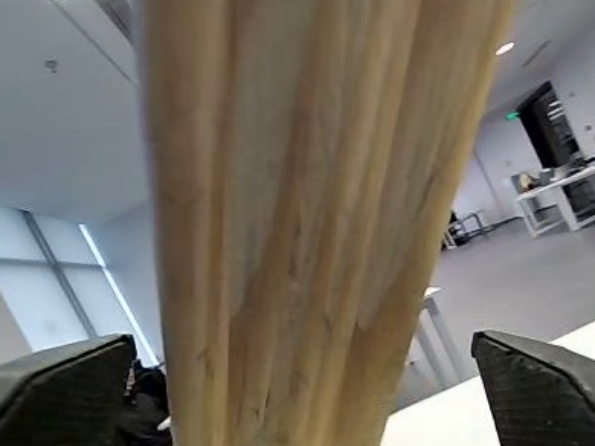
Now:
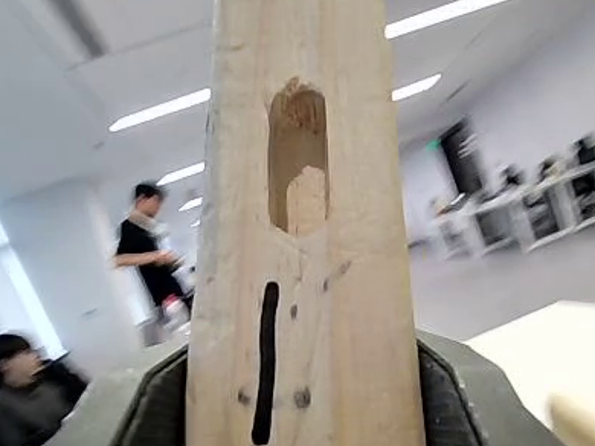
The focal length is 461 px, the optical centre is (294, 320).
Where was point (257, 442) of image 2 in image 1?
moved
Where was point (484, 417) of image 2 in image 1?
on the gripper
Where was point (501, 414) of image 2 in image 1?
on the gripper
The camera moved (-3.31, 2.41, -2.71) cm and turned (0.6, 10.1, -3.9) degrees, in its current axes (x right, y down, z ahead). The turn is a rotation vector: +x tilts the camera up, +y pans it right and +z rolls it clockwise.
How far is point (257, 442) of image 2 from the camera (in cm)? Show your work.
In image 1: it moved, so can't triangulate
Depth by eye ≈ 7.3 cm
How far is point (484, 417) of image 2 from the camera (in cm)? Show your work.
In image 1: it moves with the camera, so can't triangulate
Depth by eye ≈ 6.1 cm
